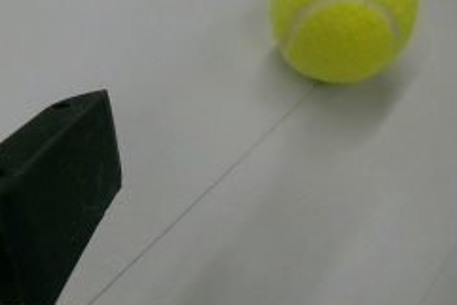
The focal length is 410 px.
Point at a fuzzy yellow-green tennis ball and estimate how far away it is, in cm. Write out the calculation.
Location: (344, 2)
Opposite edges: (270, 5), (416, 5)
Size in the image = 416 − 270 = 146 px
Actual size ≈ 6.1 cm
Distance = focal length × actual size / size in the image = 410 × 6.1 / 146 = 17.1 cm
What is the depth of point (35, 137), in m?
0.073
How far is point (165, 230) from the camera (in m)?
0.160
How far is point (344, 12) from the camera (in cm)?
15.8
